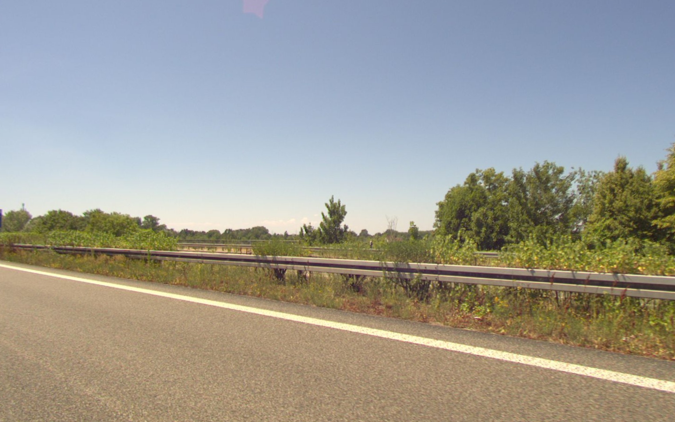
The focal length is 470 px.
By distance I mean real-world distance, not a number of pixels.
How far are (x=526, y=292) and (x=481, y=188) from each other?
29281 millimetres

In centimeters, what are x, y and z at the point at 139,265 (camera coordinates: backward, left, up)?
(-1510, 629, -169)

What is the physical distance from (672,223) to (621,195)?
3013mm

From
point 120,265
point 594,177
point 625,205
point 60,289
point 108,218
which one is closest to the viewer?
point 60,289

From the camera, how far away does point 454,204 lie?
36003 millimetres

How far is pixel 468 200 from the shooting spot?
35107mm

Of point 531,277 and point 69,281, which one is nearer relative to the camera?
point 531,277

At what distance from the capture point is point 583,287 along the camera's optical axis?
22.0ft

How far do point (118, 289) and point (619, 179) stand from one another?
27613mm

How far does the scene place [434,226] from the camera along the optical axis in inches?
1627

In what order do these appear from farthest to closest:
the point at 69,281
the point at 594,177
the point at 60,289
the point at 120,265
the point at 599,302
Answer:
the point at 594,177 → the point at 120,265 → the point at 69,281 → the point at 60,289 → the point at 599,302

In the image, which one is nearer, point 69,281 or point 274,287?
point 274,287

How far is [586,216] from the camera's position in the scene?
32381 mm

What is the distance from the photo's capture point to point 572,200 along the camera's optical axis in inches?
1290

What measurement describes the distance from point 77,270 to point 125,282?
597 centimetres

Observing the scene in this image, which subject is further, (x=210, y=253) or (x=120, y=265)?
(x=120, y=265)

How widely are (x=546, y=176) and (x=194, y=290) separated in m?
28.2

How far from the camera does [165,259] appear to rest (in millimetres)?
15379

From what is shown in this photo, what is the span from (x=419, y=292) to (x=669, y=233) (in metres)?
23.4

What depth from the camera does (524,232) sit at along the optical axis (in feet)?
108

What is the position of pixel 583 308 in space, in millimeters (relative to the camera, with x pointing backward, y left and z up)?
(-7290, -3943, -1525)

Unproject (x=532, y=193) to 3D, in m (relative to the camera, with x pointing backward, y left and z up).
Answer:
(-32.35, -13.74, 1.17)

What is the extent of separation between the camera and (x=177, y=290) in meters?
11.6
